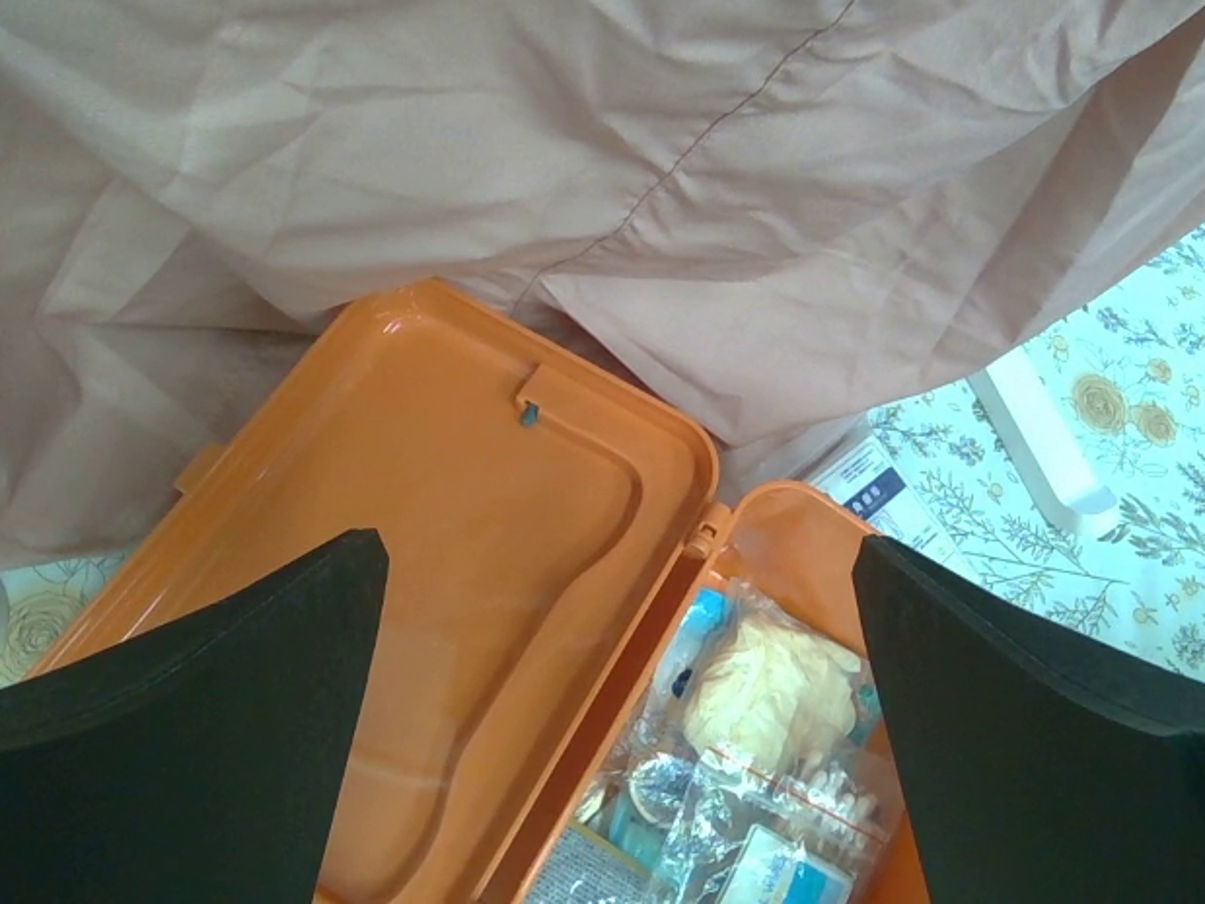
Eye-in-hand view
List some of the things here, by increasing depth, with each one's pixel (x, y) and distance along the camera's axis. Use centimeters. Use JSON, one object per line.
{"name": "orange plastic case", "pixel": [547, 525], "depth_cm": 31.0}
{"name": "clear plastic bag", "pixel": [740, 834], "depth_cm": 33.9}
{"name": "white plastic stand", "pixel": [1050, 462], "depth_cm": 45.9}

